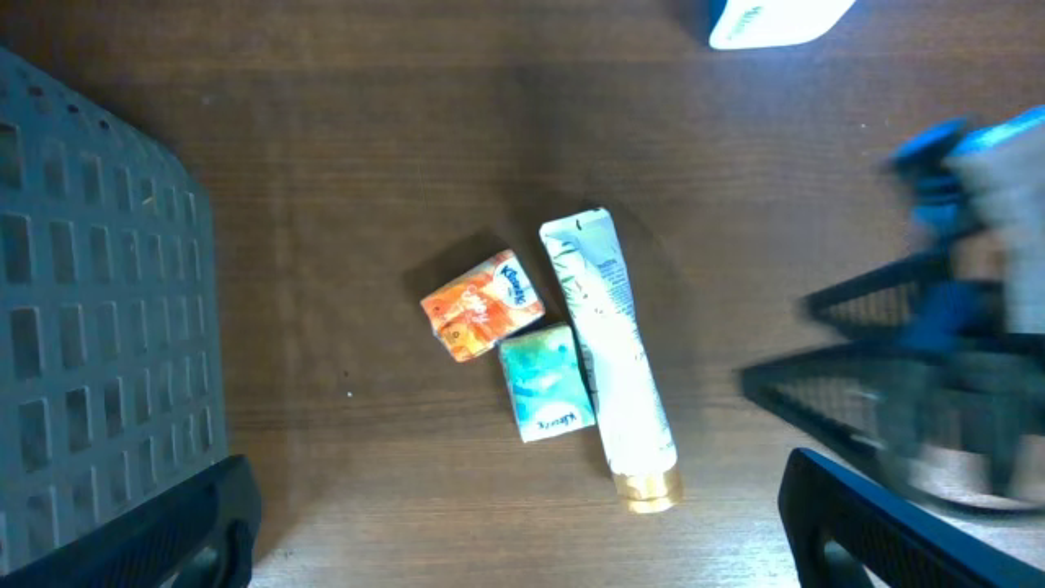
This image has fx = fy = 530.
Tell me the actual length of the orange pack. Report lengths in mm. Answer in JSON. Answer: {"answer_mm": 76}
Find the true width of the orange pack. Report lengths in mm. Answer in JSON. Answer: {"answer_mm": 52}
